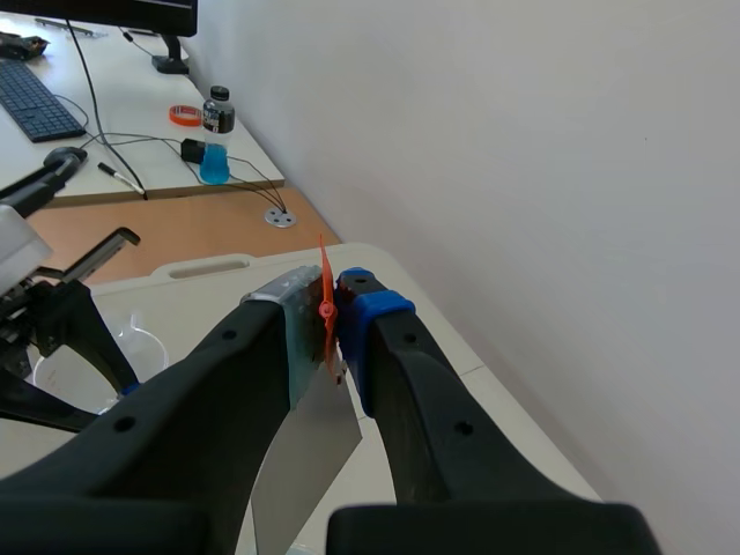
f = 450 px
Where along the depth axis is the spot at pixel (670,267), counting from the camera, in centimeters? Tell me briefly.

Looking through the camera, the spot at pixel (670,267) is about 52.4cm away.

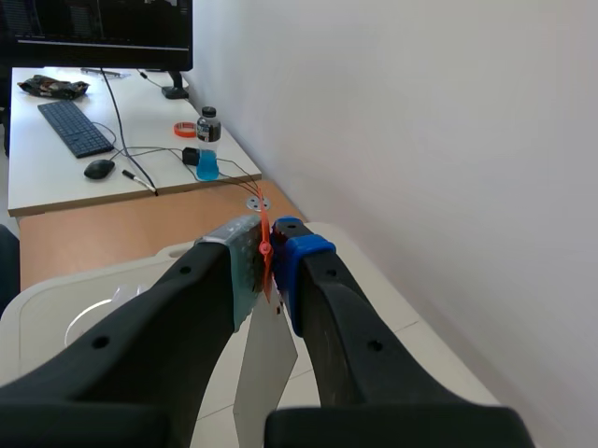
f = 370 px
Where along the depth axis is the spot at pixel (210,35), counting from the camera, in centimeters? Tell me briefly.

Looking through the camera, the spot at pixel (210,35) is about 142.3cm away.

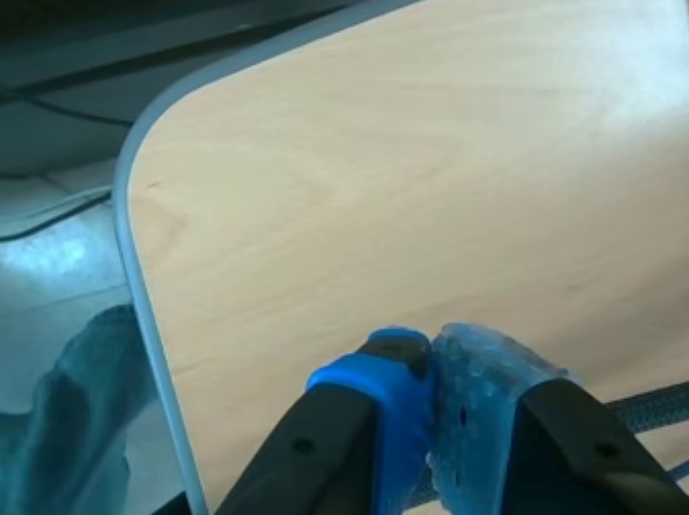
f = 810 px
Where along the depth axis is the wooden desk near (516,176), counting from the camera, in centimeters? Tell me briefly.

Looking through the camera, the wooden desk near (516,176) is about 32.0cm away.

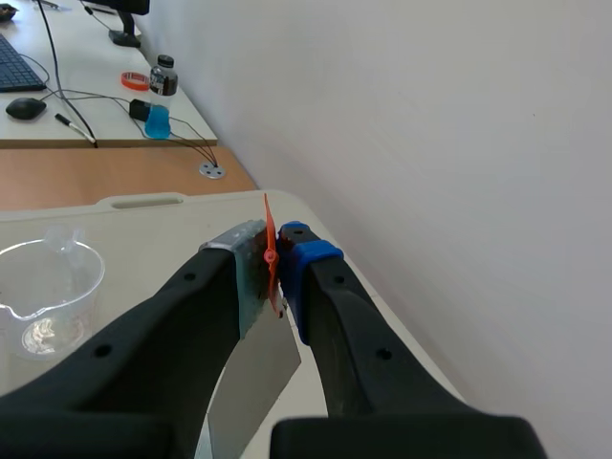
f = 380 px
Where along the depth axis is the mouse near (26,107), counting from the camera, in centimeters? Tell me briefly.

Looking through the camera, the mouse near (26,107) is about 90.9cm away.

